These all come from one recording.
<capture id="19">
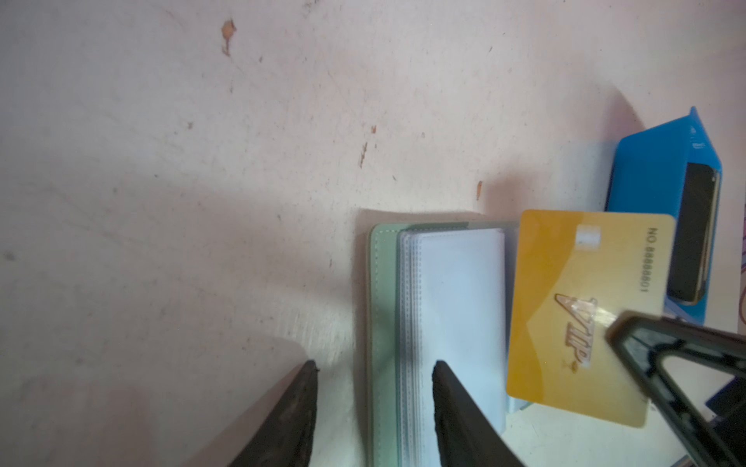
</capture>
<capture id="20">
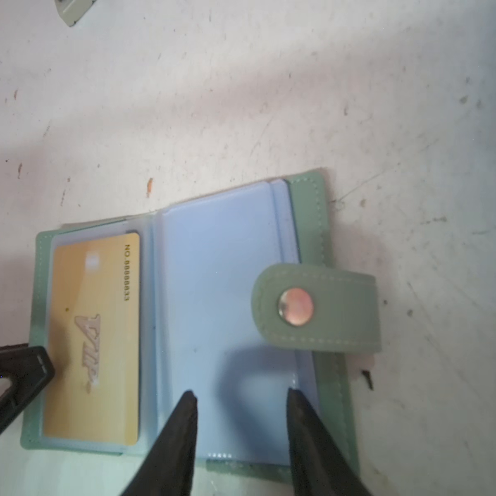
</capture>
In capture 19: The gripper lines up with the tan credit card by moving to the right.
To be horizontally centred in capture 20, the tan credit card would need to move right.
